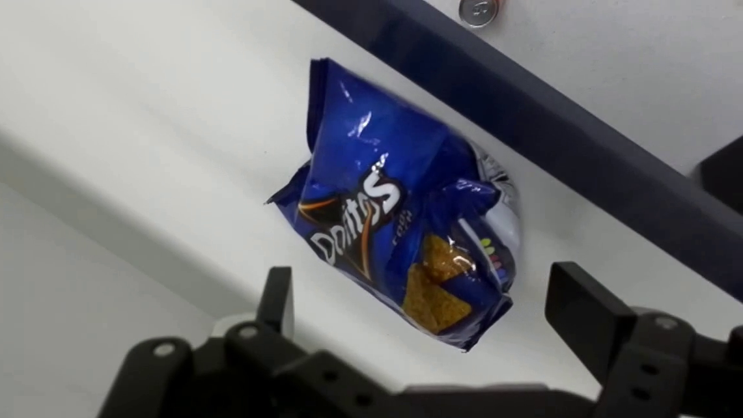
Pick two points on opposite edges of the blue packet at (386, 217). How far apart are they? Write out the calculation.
Physical size ~ 8.4 cm
Endpoints: (346, 274), (450, 129)
Size in pixels = sqrt((450 - 346)**2 + (274 - 129)**2) = 178 px
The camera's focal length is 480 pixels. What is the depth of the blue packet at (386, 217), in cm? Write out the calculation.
Depth = focal length * physical size / size in pixels = 480 * 8.4 / 178 = 22.7 cm
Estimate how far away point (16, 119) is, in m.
0.374
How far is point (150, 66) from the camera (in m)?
0.276
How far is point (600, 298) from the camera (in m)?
0.132
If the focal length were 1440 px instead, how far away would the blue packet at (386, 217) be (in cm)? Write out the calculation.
Depth = focal length * physical size / size in pixels = 1440 * 8.4 / 178 = 68.0 cm
